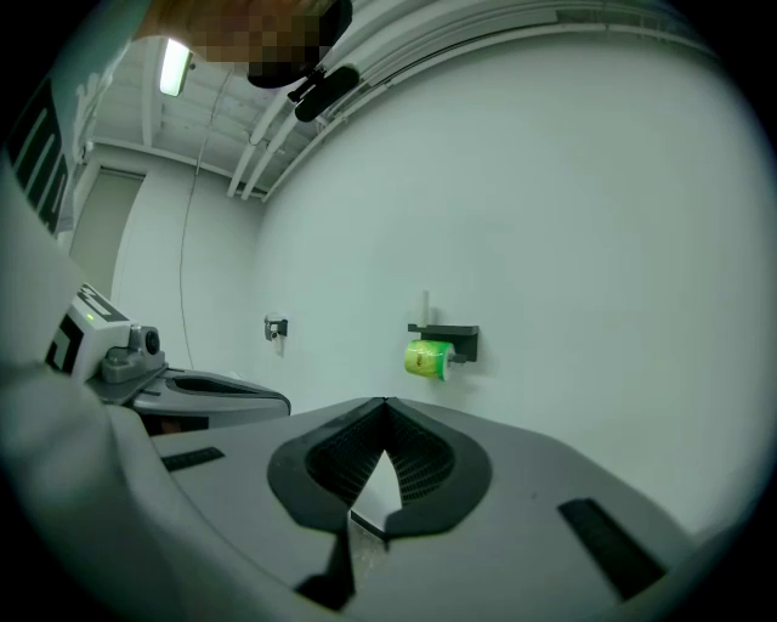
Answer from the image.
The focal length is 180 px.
To grasp the roll @ (427, 360), the gripper must open about 11 cm.
From the lens, the roll @ (427, 360) is about 42 cm away.
